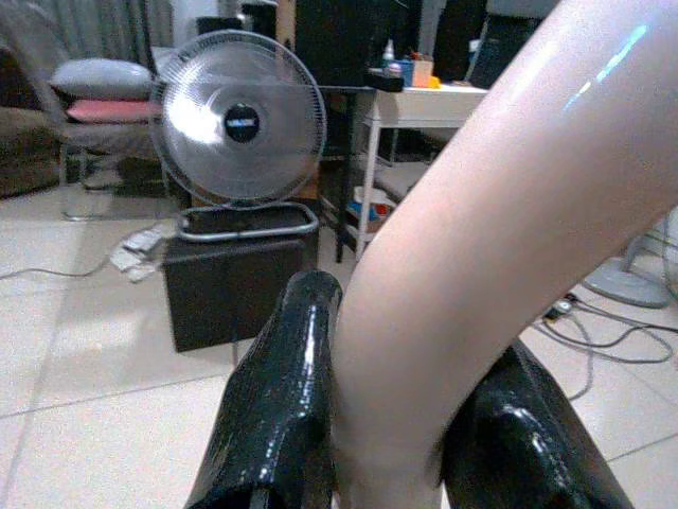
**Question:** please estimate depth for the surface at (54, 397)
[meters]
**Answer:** 0.991

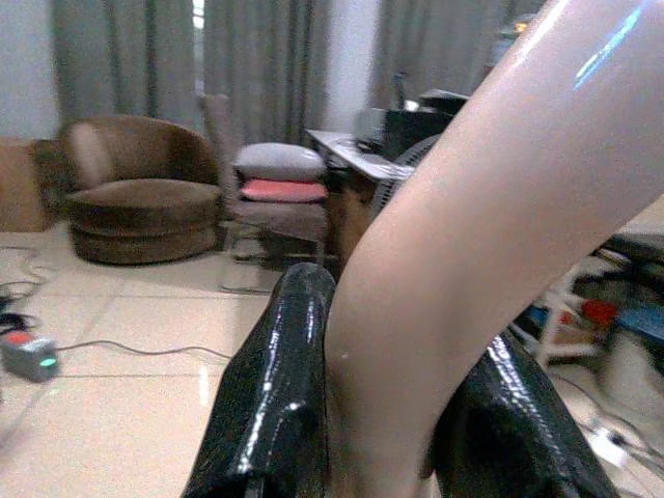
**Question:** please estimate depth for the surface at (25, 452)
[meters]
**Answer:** 0.949

